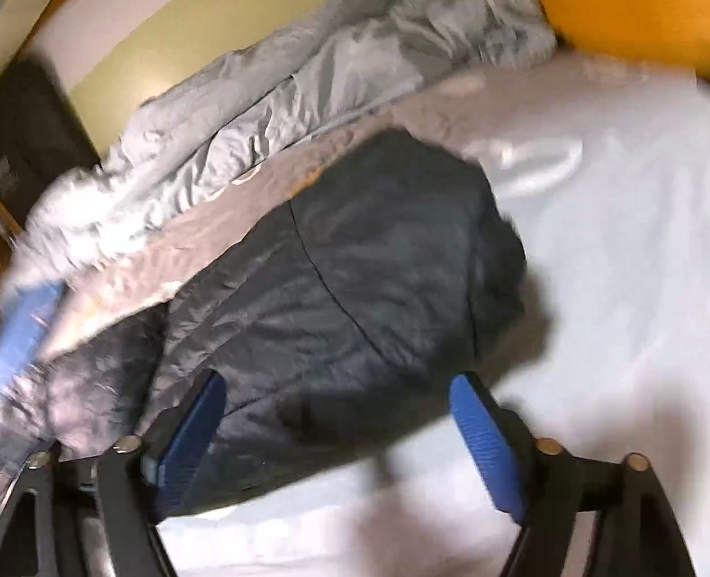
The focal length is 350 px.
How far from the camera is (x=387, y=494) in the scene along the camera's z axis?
0.512 ft

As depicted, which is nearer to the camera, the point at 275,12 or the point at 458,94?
the point at 458,94

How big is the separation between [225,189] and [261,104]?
0.622 feet

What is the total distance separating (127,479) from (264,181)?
1.930 ft

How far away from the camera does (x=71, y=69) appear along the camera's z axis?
684 millimetres

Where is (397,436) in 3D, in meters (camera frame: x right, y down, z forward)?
(0.024, 0.080, 0.177)

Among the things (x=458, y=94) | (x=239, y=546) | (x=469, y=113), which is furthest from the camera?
(x=458, y=94)

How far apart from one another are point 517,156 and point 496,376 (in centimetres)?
24.3

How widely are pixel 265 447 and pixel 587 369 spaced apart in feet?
0.539

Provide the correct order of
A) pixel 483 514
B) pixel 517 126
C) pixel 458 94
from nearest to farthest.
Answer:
pixel 483 514 → pixel 517 126 → pixel 458 94

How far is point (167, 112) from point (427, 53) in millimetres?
572

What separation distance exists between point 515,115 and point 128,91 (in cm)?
108.5

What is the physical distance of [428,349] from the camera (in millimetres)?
126

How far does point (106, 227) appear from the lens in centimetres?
69.6

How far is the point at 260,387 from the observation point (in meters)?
0.145

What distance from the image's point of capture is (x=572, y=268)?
7.75 inches

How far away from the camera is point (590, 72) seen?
0.397 meters

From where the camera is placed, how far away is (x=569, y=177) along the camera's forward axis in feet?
0.829

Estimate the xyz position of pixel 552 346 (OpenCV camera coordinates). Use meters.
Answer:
(0.110, 0.032, 0.171)

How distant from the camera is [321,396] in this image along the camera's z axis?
0.136 m

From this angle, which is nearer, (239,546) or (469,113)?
(239,546)

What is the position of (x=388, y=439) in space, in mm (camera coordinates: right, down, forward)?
(19, 82, 179)

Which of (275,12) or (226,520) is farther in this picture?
(275,12)
